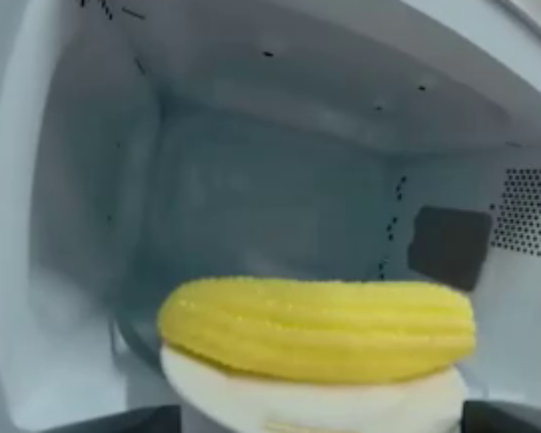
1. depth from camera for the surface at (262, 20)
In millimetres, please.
151 mm
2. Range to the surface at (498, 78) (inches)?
4.8 in
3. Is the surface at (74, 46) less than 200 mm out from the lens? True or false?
True
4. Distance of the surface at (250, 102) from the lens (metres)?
0.311 m
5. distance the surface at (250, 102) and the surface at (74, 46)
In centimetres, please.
21.1 cm
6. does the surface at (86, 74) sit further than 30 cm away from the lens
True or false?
False
